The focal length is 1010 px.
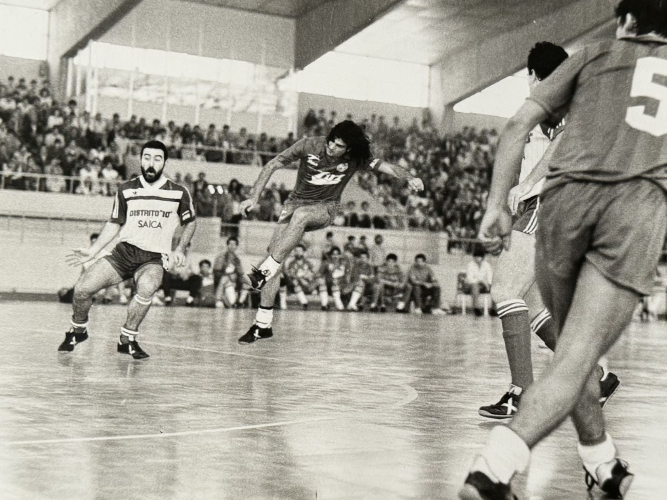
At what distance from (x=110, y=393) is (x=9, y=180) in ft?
64.0

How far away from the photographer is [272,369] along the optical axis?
8.55 meters

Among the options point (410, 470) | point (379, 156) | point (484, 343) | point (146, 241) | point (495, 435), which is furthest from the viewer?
point (379, 156)

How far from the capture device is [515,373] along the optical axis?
617 cm

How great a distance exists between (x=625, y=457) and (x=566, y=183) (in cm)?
186

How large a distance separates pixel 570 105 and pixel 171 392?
391cm

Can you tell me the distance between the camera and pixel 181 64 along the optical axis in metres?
35.0

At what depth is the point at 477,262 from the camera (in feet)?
89.2

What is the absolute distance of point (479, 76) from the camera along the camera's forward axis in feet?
123

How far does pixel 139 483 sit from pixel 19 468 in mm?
539

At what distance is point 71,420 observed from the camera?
17.5ft

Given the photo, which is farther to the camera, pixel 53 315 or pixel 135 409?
pixel 53 315

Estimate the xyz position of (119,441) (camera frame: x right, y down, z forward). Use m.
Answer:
(-1.01, 0.90, 4.73)

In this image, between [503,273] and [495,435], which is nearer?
[495,435]

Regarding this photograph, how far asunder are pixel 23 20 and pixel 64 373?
92.6 feet

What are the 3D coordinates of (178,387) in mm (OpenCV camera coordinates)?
(-1078, 961, 7018)

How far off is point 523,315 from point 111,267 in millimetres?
4312

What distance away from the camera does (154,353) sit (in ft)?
31.7

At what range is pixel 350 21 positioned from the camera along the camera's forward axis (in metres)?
32.7

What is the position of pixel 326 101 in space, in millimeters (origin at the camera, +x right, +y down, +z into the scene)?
(-253, -5572, 37764)

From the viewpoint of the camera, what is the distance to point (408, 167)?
3367cm

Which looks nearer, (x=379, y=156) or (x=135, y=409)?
(x=135, y=409)

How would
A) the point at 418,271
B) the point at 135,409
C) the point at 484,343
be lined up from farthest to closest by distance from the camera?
the point at 418,271
the point at 484,343
the point at 135,409
